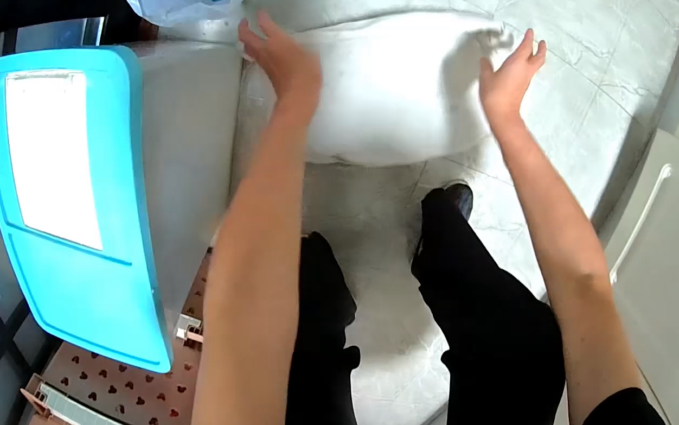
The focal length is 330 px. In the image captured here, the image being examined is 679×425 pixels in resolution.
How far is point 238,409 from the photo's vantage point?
18.2cm

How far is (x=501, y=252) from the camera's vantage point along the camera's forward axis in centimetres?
74.3

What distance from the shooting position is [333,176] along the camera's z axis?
2.202ft

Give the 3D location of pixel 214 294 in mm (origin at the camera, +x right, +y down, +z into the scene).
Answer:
(-101, 64, 246)

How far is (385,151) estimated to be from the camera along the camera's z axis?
608 millimetres

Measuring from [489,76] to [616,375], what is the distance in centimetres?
38.1

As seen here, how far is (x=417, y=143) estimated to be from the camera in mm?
597

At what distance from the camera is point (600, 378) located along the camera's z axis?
185 millimetres

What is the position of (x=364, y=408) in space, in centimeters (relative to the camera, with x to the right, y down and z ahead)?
(7.8, 75.0, 111.8)

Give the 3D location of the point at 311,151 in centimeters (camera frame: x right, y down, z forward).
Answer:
(-5.2, -11.2, 60.6)

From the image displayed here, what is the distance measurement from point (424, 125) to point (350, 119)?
0.133m

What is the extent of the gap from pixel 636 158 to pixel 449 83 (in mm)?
599

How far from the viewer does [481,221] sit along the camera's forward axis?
0.704m

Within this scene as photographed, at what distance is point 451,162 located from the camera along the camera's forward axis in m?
0.638

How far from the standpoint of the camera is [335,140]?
1.953 feet
